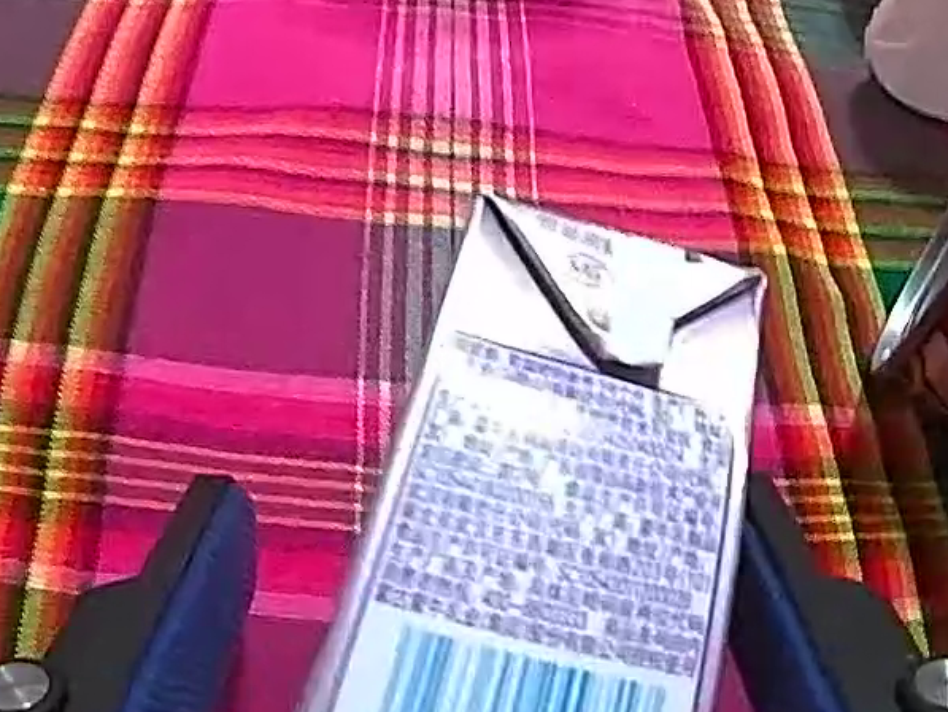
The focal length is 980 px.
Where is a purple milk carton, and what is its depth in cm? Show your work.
Position in the image: (556, 557)
Endpoints: (376, 488), (734, 590)
Apparent size = √((734 − 376)² + (590 − 488)²) = 372 px
Real size ≈ 3.6 cm
Depth = focal length × real size / apparent size = 980 × 3.6 / 372 = 9.5 cm
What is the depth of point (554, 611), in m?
0.087
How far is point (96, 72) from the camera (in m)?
0.194
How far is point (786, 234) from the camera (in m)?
0.191
